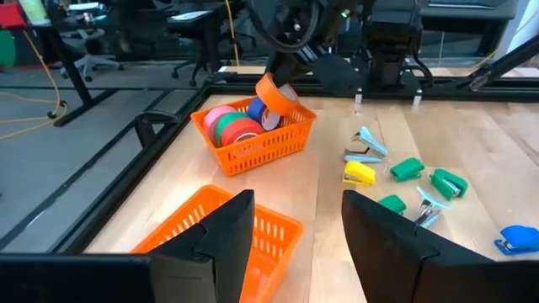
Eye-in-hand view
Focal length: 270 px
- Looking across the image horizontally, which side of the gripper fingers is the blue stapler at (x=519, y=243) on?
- Right.
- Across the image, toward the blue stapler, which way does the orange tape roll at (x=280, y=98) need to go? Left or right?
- Right.
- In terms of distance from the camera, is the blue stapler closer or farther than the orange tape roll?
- Closer.
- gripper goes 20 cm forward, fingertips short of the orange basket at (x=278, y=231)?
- No.
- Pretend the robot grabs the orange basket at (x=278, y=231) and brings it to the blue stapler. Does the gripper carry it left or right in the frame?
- Right.
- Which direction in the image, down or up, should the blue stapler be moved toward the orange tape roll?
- Up.
